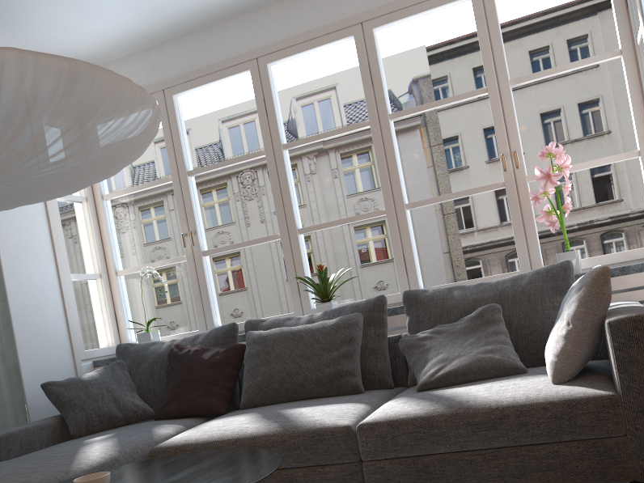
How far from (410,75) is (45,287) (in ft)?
188

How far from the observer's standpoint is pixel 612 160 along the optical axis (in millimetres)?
3849

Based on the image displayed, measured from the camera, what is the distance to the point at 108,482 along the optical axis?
173cm

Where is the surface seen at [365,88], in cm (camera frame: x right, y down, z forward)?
(25, -89, 432)

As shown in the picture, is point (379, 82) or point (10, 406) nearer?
point (10, 406)

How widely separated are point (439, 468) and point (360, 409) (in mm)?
487

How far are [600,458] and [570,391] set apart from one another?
24 centimetres

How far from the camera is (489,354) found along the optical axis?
3044 mm

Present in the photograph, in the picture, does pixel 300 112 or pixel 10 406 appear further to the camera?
pixel 300 112

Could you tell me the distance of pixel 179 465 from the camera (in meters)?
2.07

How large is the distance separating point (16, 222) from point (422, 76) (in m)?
57.2

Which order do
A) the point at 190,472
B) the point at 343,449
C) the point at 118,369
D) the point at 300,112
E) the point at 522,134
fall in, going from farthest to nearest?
1. the point at 300,112
2. the point at 522,134
3. the point at 118,369
4. the point at 343,449
5. the point at 190,472

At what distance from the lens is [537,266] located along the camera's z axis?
3.94 meters

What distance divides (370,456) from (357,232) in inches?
2322

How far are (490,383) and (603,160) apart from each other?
1613mm

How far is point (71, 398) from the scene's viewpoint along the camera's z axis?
12.1ft

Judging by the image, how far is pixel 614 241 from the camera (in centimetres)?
5338

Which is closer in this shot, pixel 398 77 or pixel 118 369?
pixel 118 369

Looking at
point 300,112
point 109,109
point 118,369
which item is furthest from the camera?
point 300,112

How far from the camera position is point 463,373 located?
2.98 m

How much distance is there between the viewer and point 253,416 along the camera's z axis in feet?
10.4

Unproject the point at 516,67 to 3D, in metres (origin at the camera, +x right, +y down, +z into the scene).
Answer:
(14.89, -13.20, 56.84)

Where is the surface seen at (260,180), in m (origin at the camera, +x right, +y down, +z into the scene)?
(-5.52, -5.41, 64.60)
